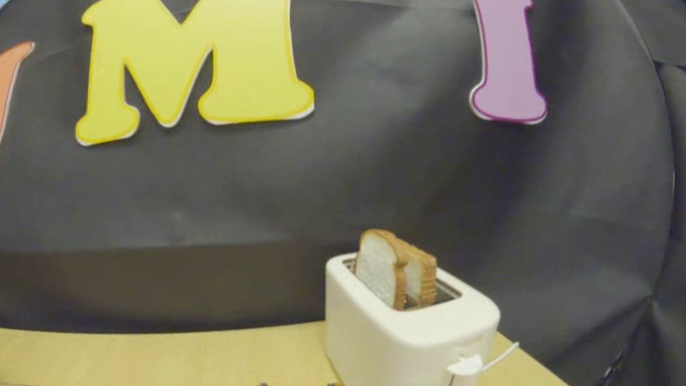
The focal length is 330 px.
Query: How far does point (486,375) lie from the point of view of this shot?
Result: Somewhere near 36.4 centimetres.
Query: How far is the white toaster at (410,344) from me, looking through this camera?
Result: It's roughly 24.2 centimetres from the lens.
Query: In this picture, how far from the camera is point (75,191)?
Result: The camera is 37.8 centimetres from point (75,191).
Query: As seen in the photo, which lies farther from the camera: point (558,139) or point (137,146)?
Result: I'd go with point (558,139).
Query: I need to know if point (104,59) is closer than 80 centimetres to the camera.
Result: Yes
